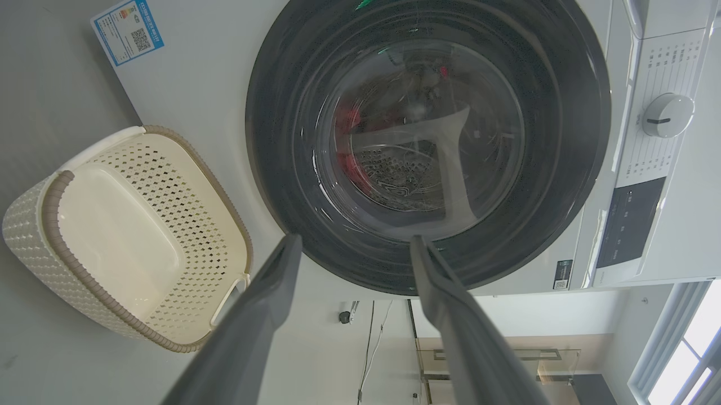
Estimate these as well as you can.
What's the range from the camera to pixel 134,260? 17.1 inches from the camera.
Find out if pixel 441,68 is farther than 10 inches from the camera Yes
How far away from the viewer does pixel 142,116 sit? It's 16.9 inches away.
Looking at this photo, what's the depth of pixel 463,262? 17.8 inches from the camera.
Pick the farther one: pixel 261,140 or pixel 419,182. Farther: pixel 419,182
